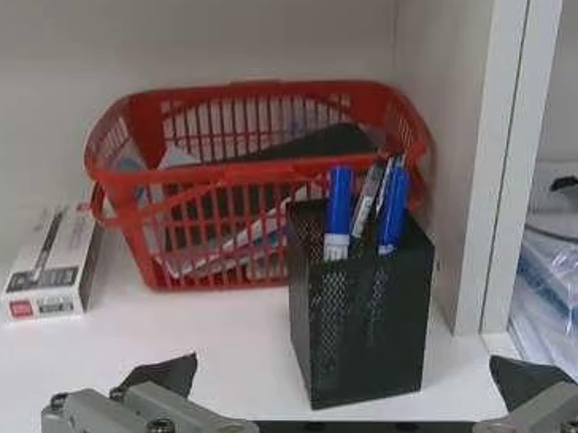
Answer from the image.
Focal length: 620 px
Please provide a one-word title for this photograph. Stationery
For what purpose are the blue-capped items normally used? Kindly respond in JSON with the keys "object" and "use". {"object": "marker", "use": "writing or drawing"}
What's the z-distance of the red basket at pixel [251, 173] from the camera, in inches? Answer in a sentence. The z-distance from the camera to the red basket at pixel [251, 173] is 16.4 inches.
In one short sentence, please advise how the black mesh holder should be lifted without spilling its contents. Grip it firmly by its sides and keep it upright while lifting.
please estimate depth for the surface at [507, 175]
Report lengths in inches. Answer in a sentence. From where the picture was taken, the surface at [507, 175] is about 14.6 inches away.
